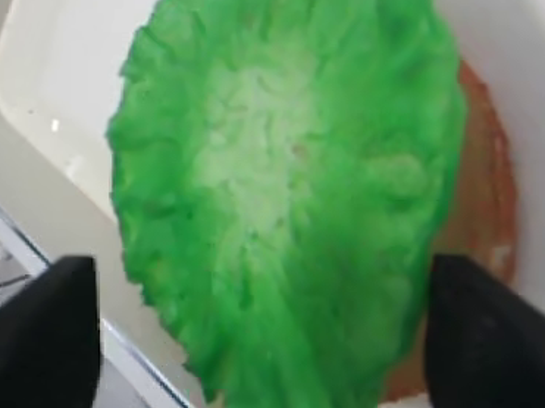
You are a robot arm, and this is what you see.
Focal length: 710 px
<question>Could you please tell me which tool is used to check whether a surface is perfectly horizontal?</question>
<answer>A spirit level</answer>
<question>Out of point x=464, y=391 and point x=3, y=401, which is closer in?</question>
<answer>point x=3, y=401</answer>
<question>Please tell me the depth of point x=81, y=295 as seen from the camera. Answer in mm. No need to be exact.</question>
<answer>about 111 mm</answer>
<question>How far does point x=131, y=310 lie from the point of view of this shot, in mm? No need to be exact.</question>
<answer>about 219 mm</answer>
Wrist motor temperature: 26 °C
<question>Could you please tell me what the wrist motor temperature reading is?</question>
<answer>The wrist motor temperature is 26 °C.</answer>
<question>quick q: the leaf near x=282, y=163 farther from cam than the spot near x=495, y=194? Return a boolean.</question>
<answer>false</answer>
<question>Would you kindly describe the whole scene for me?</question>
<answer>A ruffled green piece that looks like a toy lettuce leaf fills the middle of the view, with a paler patch at its centre. Part of a rounded orange-brown item shows behind it on the right, over a whitish surface. Two dark, blurry gripper fingers are visible at the lower left and lower right.</answer>
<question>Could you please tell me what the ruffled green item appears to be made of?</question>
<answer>Probably soft plastic or rubber</answer>
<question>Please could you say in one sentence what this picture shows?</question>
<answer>It is a close-up of a bright green, lettuce-like piece between two dark gripper fingers, with an orange-brown rounded item partly hidden behind it.</answer>
